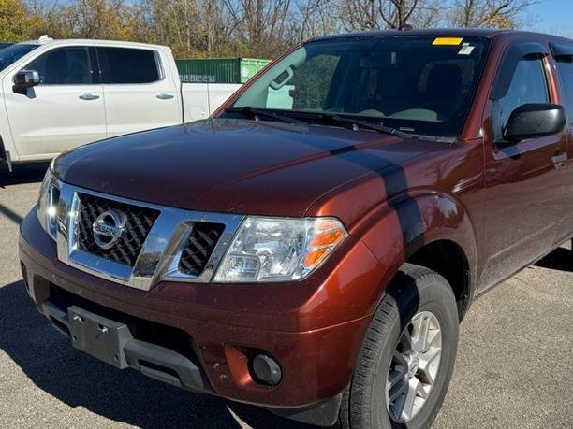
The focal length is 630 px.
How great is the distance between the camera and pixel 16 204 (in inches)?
301

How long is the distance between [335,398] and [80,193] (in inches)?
53.3

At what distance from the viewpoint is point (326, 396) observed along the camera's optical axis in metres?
2.22

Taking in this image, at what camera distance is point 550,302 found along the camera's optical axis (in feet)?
15.3

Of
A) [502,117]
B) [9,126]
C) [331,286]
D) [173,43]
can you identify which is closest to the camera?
[331,286]

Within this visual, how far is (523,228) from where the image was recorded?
355 cm

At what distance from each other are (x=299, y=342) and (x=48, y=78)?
24.7 ft

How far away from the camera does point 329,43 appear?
4.15m

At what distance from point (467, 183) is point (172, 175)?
1.37m

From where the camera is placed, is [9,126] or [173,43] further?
[173,43]

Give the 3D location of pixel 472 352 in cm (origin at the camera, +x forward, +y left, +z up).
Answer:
(379, -114, -85)

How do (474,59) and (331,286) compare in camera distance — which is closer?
(331,286)

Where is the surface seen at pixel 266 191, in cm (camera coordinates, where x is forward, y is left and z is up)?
(230, 7, 8)

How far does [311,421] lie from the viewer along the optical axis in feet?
7.65

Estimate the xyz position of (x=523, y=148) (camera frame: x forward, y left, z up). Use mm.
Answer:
(3444, -1314, 369)

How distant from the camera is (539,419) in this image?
3052mm

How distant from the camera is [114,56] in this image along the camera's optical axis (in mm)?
9113

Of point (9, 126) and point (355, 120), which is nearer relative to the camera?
point (355, 120)

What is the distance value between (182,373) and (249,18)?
149ft

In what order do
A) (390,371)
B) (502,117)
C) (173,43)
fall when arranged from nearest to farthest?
(390,371) < (502,117) < (173,43)

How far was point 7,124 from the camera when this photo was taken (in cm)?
819

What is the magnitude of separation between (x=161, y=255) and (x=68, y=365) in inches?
62.4

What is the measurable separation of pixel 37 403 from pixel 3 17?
22793mm
